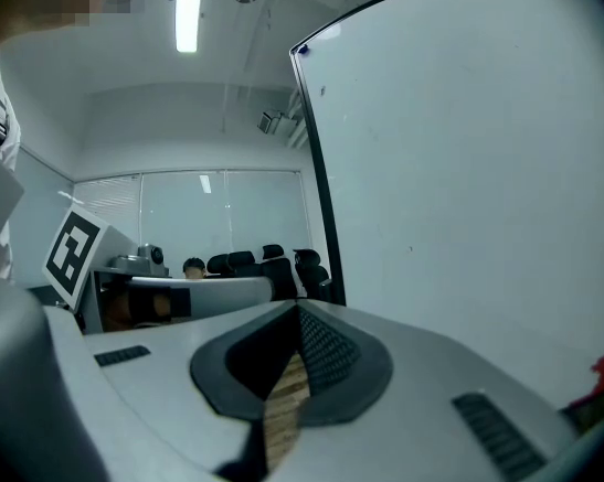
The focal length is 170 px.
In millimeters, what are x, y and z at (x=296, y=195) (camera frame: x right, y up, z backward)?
(-81, 685, -2458)

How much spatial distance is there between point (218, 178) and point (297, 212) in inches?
48.41

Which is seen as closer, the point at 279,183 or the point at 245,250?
the point at 245,250

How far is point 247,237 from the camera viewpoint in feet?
7.00

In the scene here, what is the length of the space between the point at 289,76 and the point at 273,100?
633 millimetres

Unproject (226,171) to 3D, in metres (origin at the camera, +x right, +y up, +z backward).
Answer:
(-1.027, 0.937, -2.024)

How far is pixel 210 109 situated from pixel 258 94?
881 millimetres

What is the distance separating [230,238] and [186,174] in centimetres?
104.4

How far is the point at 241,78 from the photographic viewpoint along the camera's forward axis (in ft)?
5.34

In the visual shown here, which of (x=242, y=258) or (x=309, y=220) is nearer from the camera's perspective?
(x=242, y=258)

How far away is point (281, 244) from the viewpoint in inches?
91.51

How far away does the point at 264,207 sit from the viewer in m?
2.24

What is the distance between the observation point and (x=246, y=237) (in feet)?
6.97

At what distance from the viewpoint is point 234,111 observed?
202.8cm

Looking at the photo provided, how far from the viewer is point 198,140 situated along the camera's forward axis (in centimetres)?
183.2

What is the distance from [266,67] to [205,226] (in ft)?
7.59

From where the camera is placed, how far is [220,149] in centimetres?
197.4

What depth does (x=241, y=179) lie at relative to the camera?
2.11 metres

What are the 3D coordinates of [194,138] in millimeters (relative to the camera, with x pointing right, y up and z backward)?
(-1502, 1409, -1810)

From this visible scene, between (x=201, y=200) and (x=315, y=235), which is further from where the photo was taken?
(x=315, y=235)

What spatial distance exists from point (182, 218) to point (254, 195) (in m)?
0.99
